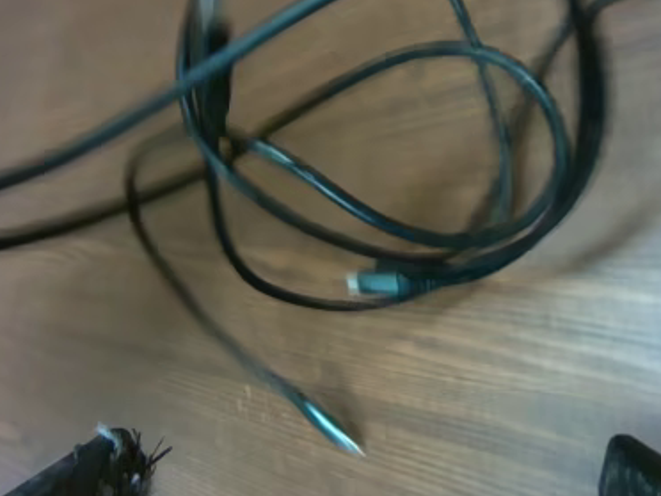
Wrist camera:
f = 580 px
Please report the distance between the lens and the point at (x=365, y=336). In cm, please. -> 29.8 centimeters.
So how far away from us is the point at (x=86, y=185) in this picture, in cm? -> 48.7 centimeters.
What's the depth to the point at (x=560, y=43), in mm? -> 260 millimeters.
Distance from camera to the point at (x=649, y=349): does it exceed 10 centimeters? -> Yes.
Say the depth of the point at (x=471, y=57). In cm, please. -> 28.7 centimeters.
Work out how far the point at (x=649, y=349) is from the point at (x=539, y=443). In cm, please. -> 6.0 centimeters.
